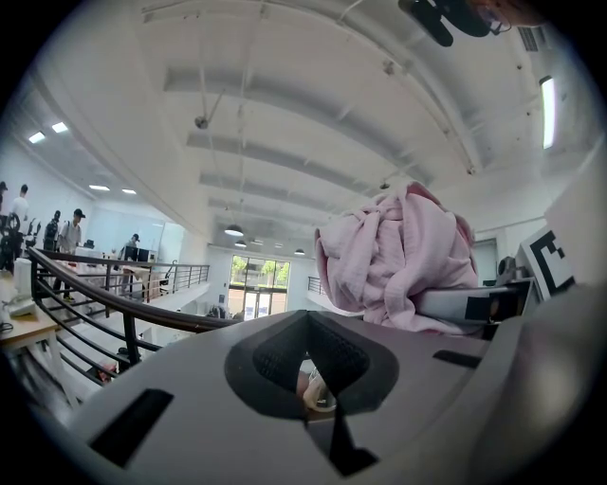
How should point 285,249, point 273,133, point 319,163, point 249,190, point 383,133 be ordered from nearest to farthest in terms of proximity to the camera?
point 383,133
point 273,133
point 319,163
point 249,190
point 285,249

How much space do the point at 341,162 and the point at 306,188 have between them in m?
1.476

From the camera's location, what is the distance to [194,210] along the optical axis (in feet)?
12.666

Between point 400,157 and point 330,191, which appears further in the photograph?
point 330,191

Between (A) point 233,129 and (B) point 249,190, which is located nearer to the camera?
(A) point 233,129

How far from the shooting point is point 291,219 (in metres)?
5.709

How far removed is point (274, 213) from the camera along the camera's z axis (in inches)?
215.42

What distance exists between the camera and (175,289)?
3415 millimetres

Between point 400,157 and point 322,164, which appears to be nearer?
point 400,157

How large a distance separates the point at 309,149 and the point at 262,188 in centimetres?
213.1

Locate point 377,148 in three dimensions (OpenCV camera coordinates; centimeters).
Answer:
(133.0, -170.5, 223.4)

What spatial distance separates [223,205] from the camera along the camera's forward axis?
4.840 meters

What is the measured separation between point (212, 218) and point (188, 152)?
11.126ft

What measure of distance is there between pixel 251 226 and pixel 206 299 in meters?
3.975

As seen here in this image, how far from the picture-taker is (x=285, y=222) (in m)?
5.877

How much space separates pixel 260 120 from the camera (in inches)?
81.00

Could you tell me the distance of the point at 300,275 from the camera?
7026 mm

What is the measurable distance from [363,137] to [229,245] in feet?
20.718

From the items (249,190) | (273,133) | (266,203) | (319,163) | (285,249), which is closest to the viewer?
(273,133)

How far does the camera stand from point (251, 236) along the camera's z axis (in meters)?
6.169

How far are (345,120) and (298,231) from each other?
5.111m

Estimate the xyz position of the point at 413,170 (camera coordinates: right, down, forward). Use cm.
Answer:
(247.9, -159.7, 261.9)

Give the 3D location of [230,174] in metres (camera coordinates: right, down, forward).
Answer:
(-2.131, -1.865, 3.628)
